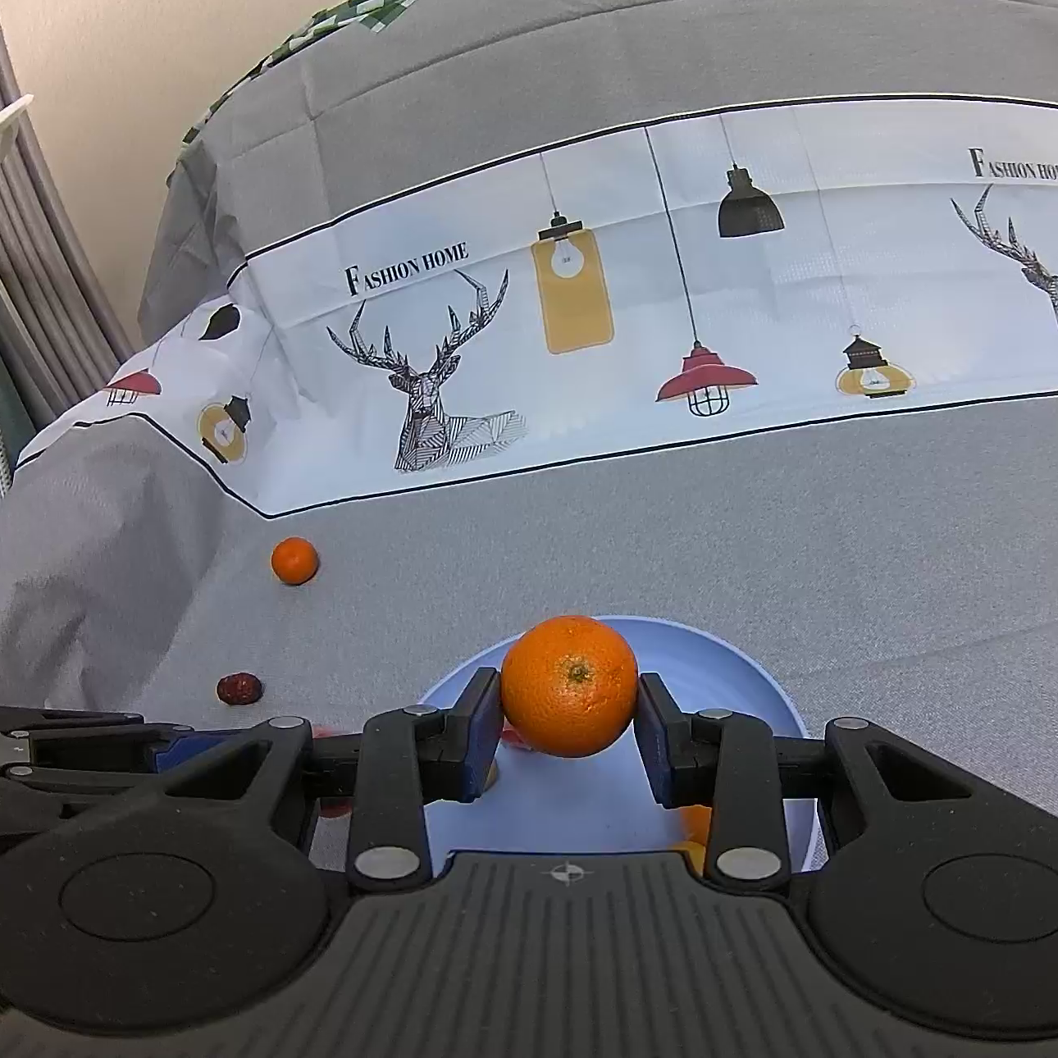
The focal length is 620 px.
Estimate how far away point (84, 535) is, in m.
0.358
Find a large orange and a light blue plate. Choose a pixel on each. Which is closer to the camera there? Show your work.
Large orange: pixel (572, 671), depth ~ 12.9 cm
Light blue plate: pixel (544, 804), depth ~ 25.9 cm
Depths: 12.9 < 25.9
Closer: large orange
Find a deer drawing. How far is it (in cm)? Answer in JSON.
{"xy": [435, 437], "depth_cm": 53.1}
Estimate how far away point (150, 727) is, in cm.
16.5
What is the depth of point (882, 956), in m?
0.040
